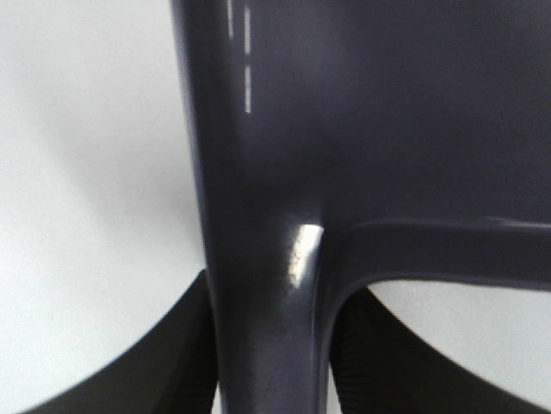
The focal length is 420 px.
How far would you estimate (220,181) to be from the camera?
0.109 m

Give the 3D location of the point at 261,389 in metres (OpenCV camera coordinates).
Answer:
(-0.004, 0.059, 0.126)

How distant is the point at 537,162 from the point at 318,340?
0.241 ft

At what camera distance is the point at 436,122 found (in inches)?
3.99

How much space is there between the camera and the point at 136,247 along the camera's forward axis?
0.423 ft

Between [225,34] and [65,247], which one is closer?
[225,34]

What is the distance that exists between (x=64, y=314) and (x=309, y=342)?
0.090 metres

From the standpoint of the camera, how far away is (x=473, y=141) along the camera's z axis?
10.3 centimetres

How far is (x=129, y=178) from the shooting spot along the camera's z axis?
119mm

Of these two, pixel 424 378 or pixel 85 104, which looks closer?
pixel 424 378

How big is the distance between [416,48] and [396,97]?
11 mm

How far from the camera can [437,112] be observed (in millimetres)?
100

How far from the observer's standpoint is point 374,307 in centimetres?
9.4

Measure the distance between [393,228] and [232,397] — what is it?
7.0 centimetres

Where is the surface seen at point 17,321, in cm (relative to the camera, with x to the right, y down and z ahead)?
(-9.6, 5.0, 16.1)

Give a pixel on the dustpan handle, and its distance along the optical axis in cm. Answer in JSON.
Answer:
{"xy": [267, 259], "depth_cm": 11.5}

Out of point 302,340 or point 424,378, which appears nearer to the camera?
point 424,378

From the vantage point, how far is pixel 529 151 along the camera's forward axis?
10.3 centimetres
